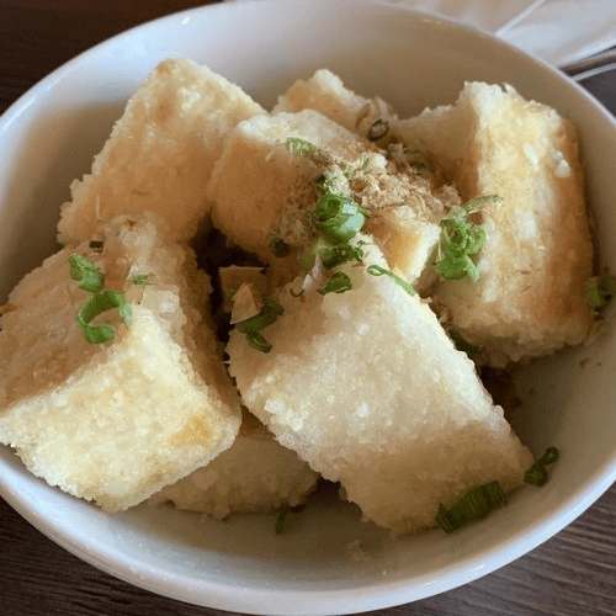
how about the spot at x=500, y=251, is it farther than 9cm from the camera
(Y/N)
Y.
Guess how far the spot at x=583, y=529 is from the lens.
23.6cm.
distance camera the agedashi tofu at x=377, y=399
20.0cm.
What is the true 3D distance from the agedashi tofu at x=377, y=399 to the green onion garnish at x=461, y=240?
3.4cm.
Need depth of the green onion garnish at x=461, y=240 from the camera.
21.3cm.
